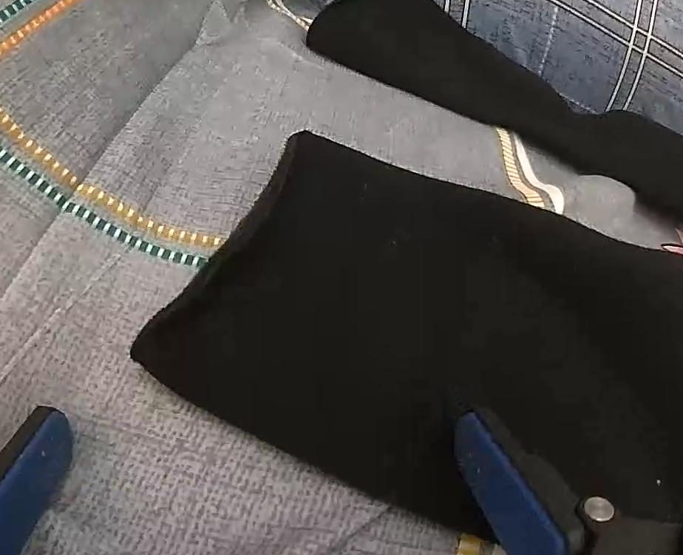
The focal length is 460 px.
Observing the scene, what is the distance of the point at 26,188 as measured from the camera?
0.112 m

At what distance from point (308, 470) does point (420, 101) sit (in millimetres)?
195

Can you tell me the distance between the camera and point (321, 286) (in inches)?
4.83

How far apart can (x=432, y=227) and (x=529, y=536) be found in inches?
3.75

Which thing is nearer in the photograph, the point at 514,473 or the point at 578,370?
the point at 514,473

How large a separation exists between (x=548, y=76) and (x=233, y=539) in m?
0.358

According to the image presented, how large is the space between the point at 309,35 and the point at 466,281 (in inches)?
7.40

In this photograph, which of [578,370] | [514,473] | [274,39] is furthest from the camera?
[274,39]

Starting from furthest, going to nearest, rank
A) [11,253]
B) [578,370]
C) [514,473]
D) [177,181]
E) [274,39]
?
[274,39] > [177,181] > [578,370] > [11,253] > [514,473]

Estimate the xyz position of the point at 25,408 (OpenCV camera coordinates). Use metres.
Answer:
(-0.076, 0.033, 0.089)

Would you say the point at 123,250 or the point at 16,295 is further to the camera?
the point at 123,250

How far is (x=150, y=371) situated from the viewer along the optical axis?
0.104 meters

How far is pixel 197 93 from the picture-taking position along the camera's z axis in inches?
7.08

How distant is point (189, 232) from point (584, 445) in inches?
5.43

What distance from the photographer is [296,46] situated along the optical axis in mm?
235

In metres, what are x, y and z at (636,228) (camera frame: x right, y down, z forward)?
(0.158, -0.025, 0.204)

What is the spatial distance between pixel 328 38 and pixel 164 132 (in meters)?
0.134

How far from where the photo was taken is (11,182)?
10.7 centimetres

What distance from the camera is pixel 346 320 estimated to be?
0.120 metres

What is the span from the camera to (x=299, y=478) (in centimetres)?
10.1

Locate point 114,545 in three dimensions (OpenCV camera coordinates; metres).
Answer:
(-0.048, 0.061, 0.080)

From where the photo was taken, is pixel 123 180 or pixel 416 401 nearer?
pixel 416 401

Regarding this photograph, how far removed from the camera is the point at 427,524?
0.332 ft
